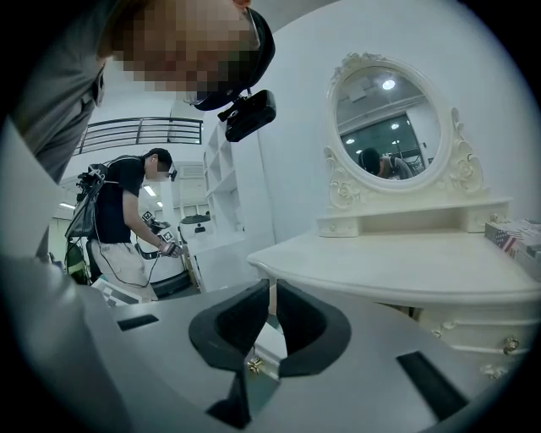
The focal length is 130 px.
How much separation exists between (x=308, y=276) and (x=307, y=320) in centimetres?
19.3

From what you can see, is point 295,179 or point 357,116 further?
point 295,179

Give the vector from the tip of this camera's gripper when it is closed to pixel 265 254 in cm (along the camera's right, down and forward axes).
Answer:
(-1.9, 8.0, 33.3)

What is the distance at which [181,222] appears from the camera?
5.669ft

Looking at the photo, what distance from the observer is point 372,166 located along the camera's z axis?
0.442 metres

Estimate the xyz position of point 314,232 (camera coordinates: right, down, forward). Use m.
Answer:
(0.219, 0.085, 0.663)

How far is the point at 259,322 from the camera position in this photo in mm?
84

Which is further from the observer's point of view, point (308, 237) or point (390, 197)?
point (308, 237)

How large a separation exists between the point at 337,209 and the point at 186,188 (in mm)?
4192

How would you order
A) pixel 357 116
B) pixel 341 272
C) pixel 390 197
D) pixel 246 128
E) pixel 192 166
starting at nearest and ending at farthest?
pixel 246 128 < pixel 341 272 < pixel 390 197 < pixel 357 116 < pixel 192 166

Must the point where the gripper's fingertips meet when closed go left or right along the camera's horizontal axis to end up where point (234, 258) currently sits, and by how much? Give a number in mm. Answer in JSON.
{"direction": "left", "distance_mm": 238}

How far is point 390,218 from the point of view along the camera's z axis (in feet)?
1.168

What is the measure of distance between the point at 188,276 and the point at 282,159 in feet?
6.681

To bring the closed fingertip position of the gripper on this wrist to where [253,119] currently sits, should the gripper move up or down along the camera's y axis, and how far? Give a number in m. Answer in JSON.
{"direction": "up", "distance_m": 0.189}

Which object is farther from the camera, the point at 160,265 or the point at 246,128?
the point at 160,265

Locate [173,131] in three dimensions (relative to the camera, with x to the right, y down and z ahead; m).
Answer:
(-2.400, -2.050, 2.284)

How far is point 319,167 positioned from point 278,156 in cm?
33.3

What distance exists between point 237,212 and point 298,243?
110.0 centimetres

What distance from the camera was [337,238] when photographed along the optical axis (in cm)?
46.3

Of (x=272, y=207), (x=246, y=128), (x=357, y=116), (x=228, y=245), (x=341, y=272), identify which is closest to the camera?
(x=246, y=128)

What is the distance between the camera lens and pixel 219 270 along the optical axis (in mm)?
706

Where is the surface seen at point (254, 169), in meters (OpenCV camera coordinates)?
(-0.137, -0.352, 0.926)

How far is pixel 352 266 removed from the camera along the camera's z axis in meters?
0.239

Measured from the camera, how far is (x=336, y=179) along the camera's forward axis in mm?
545

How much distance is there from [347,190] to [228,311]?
1.936ft

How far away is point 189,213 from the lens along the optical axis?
3.641 meters

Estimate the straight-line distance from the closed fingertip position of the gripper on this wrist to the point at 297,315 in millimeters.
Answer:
43
